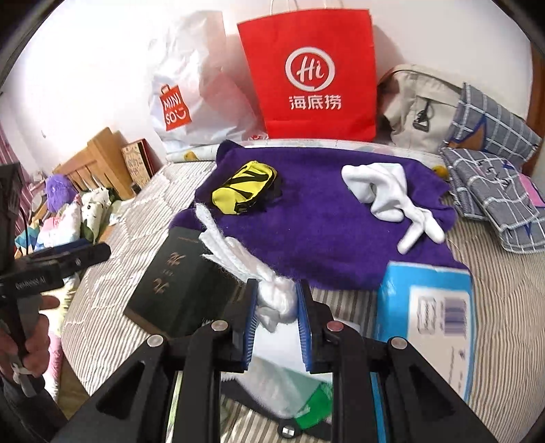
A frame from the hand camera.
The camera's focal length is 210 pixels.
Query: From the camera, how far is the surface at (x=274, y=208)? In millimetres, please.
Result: Roughly 300 millimetres from the viewpoint.
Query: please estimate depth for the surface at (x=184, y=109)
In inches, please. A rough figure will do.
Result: Roughly 14 inches from the viewpoint.
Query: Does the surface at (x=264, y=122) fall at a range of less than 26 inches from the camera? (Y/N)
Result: Y
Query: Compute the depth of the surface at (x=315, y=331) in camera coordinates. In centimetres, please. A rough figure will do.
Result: The surface at (x=315, y=331) sits about 7 centimetres away.
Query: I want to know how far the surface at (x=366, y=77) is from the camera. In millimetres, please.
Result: It's about 270 millimetres away.
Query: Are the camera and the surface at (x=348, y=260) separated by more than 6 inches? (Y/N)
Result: Y
